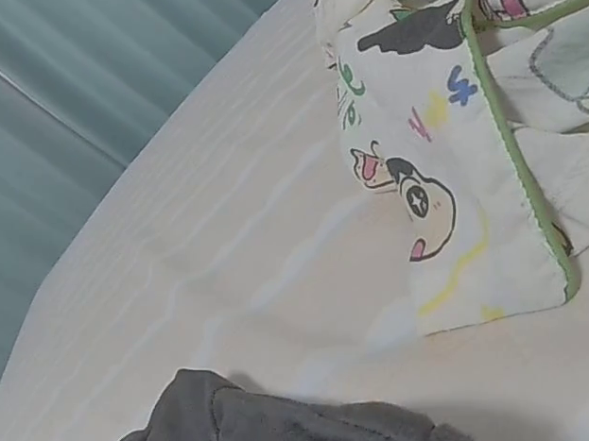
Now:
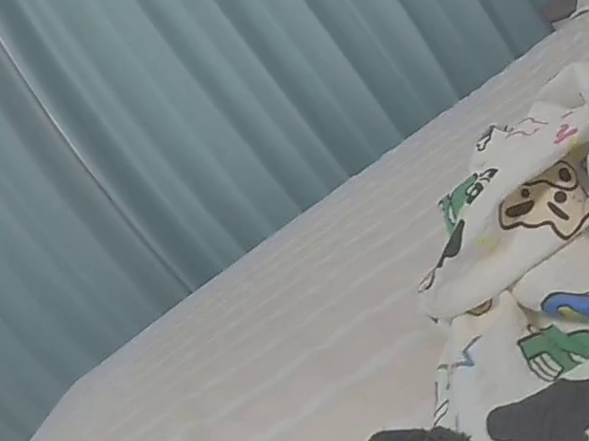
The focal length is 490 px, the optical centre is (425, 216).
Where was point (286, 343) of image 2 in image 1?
[220, 148]
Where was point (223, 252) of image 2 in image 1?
[149, 121]
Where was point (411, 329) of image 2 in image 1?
[323, 86]
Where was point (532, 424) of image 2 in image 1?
[394, 33]
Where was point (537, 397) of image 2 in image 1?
[399, 21]
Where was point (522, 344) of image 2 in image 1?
[393, 11]
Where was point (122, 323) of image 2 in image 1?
[73, 222]
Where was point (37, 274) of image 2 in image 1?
out of view
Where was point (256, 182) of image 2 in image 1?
[175, 48]
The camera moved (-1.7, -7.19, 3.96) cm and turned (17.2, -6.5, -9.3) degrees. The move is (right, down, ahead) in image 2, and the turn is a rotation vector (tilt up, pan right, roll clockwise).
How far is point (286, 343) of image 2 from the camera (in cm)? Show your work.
Same point in image 1: (220, 148)
Lens distortion: too large to triangulate
Estimated depth ≈ 44.6 cm
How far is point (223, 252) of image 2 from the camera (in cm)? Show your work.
Same point in image 1: (149, 121)
Lens distortion: too large to triangulate
Estimated depth ≈ 139.9 cm
